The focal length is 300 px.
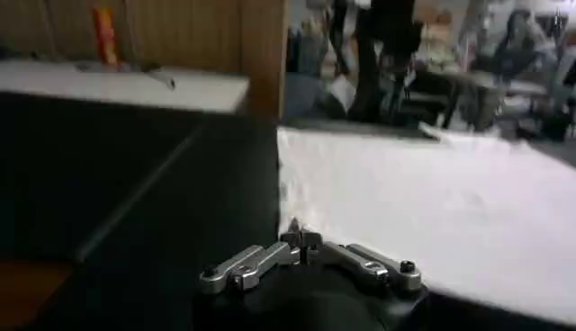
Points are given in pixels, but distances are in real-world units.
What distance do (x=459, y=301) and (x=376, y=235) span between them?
0.105 m

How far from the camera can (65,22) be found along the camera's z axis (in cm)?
141.1

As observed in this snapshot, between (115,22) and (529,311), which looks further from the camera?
(115,22)

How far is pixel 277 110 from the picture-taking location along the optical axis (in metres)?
1.198

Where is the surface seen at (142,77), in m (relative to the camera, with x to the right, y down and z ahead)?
(-0.508, -0.312, 1.049)

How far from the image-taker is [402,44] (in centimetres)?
227.9

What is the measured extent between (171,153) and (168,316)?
0.316 metres

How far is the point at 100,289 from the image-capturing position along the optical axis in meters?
0.260

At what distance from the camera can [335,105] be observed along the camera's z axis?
388.9cm

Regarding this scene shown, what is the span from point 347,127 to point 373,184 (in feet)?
0.837

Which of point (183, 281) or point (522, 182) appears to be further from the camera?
point (522, 182)

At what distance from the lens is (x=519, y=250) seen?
0.340 metres

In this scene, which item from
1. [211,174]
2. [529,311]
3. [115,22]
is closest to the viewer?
[529,311]

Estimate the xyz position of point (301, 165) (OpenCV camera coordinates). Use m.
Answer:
(0.027, -0.001, 0.507)

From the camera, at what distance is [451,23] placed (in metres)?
5.988

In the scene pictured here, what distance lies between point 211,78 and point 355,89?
8.842ft

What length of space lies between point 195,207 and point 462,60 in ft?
7.661

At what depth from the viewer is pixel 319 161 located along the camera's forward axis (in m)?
0.525

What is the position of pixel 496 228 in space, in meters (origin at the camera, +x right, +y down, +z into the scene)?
(0.269, 0.081, 0.376)

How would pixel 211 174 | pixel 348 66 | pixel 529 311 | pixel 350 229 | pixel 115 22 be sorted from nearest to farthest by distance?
pixel 529 311 < pixel 350 229 < pixel 211 174 < pixel 115 22 < pixel 348 66

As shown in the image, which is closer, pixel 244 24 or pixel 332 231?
pixel 332 231

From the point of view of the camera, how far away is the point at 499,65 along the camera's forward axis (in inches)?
72.51

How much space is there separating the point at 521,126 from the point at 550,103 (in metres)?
1.405
